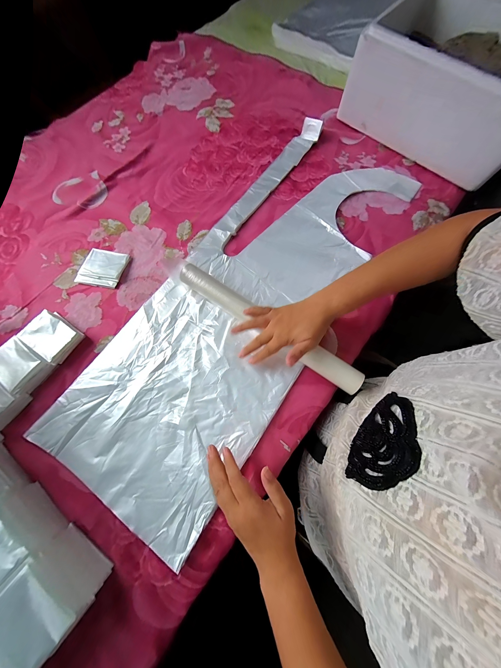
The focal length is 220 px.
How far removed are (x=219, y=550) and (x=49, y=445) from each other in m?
0.306

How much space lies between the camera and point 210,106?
1.915 ft

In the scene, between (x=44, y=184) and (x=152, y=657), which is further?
(x=44, y=184)

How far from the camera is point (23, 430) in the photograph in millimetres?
352

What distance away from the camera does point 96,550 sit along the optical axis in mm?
311

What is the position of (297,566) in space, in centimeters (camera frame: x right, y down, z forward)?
(5.3, 26.3, 25.0)

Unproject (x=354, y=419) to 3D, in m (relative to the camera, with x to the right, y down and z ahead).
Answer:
(0.151, 0.124, 0.321)

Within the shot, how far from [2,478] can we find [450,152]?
966 mm

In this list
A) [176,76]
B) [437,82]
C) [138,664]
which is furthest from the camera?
[176,76]

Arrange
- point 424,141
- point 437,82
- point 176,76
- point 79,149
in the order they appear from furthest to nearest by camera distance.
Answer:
point 176,76
point 79,149
point 424,141
point 437,82

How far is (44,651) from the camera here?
0.788 ft

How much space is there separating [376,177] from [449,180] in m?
0.161

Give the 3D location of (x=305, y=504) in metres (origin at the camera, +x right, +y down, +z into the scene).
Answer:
(0.093, 0.287, 0.373)

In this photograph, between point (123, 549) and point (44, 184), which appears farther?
point (44, 184)

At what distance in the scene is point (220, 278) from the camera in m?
0.442

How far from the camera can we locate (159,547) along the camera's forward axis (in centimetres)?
31.0

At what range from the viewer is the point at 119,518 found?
0.321 m

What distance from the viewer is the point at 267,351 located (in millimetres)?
346

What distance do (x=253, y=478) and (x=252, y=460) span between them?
0.076ft

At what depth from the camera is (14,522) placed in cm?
27.8

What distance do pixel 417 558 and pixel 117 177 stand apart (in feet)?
2.532

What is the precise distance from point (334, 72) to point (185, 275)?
714 millimetres

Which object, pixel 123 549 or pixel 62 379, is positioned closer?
pixel 123 549
